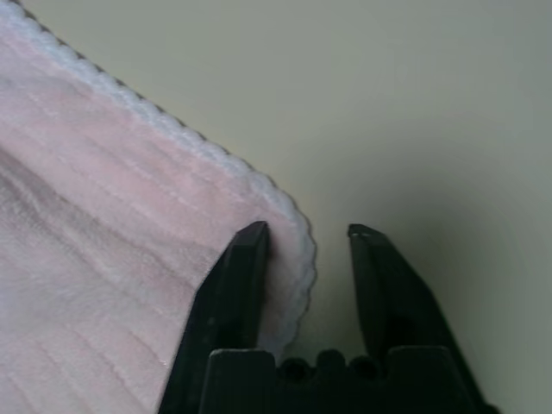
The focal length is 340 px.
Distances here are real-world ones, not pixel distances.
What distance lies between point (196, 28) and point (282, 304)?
110 millimetres

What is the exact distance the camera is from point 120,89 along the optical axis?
128 mm

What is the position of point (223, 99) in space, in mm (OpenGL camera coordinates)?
(-18, 40, -126)

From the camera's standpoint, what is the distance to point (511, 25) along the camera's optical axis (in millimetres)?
132

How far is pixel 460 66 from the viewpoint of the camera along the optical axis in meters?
0.129

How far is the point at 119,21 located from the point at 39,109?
46 millimetres

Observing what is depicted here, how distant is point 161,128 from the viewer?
0.410 feet

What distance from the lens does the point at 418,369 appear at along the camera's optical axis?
6.2 cm

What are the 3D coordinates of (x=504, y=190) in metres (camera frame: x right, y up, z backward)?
(0.083, 0.006, -0.121)

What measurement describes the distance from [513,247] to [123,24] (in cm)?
16.6

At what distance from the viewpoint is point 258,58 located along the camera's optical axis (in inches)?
5.07

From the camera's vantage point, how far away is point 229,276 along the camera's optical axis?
8.8 cm

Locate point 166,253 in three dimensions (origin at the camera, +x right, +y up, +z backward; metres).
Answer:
(-0.039, -0.016, -0.124)

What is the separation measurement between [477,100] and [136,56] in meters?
0.130

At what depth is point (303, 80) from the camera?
0.127 metres

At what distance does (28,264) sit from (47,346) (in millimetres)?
30

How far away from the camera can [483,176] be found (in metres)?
0.122

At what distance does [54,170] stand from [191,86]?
6.0cm
